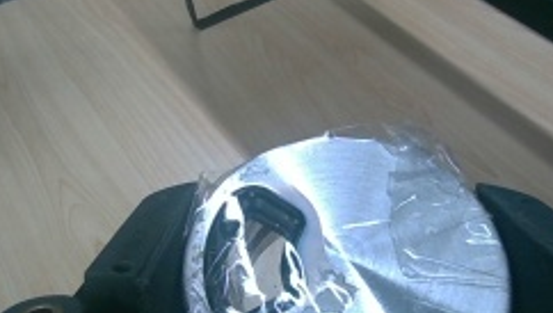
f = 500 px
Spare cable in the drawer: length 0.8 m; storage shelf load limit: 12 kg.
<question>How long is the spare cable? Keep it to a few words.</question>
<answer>0.8 m</answer>
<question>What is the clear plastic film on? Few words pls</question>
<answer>on the round metal piece</answer>
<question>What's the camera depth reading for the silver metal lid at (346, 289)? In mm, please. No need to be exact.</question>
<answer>I'd estimate 82mm.</answer>
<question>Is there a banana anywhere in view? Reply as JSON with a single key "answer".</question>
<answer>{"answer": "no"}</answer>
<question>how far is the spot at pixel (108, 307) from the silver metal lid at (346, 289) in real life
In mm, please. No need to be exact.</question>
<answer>About 38mm, straight-line.</answer>
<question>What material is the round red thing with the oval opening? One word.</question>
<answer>Silver</answer>
